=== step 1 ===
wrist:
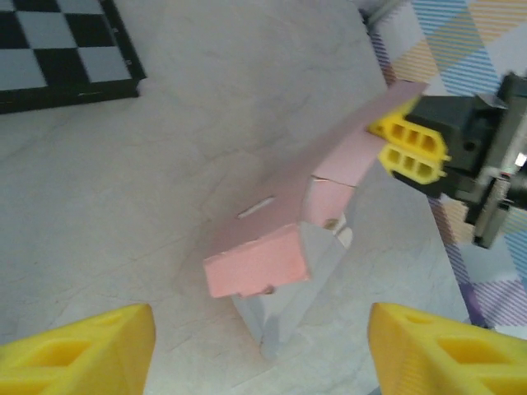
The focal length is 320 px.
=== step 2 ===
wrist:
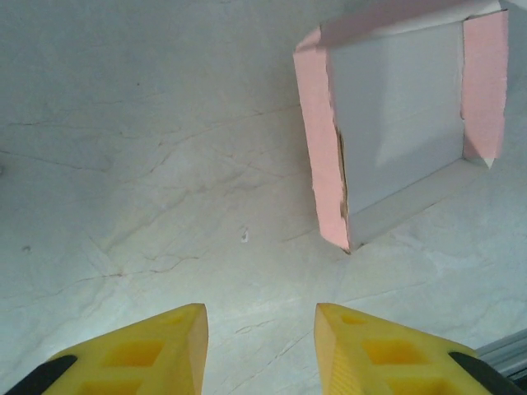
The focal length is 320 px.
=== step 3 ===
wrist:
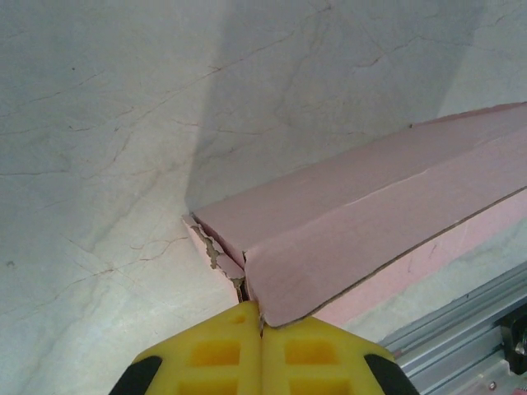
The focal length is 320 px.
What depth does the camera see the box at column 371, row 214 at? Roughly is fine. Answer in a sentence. It's about 10 centimeters away.
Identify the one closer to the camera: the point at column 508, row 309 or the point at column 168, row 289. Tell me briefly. The point at column 168, row 289, it seems.
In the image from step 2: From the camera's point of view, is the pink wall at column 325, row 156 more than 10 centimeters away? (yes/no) yes
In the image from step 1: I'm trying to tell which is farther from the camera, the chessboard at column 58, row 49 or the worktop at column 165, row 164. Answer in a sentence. That's the worktop.
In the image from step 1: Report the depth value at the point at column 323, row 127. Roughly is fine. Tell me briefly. 55 centimeters, roughly.
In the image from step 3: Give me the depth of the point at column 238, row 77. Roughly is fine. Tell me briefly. About 22 centimeters from the camera.
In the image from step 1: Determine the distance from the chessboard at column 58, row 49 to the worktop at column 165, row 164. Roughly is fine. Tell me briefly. Best guess: 15 centimeters.
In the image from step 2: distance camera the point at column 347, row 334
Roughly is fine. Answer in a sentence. It's about 7 centimeters away.
